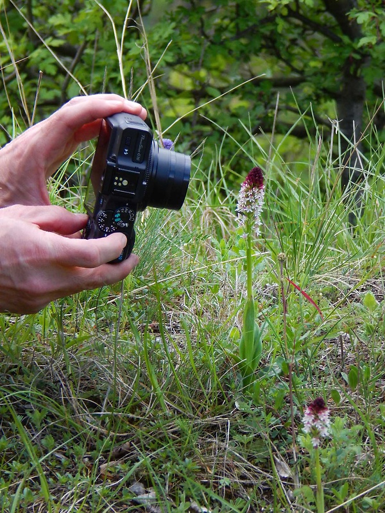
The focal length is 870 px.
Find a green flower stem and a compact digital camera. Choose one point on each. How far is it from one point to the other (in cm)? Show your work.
Green flower stem: at (249, 263), depth ≈ 65.5 cm
Compact digital camera: at (131, 179), depth ≈ 65.4 cm
Gap in the image plane ≈ 10.9 cm
Depth gap = 65.5 - 65.4 = 0.1 cm
Distance = √(gap in the image plane² + depth gap²) = √(10.9² + 0.1²) = 10.9 cm
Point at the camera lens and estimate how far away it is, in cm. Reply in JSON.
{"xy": [167, 179], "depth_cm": 67.8}
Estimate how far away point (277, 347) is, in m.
0.701
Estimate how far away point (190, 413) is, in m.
0.653
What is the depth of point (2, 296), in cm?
63.0
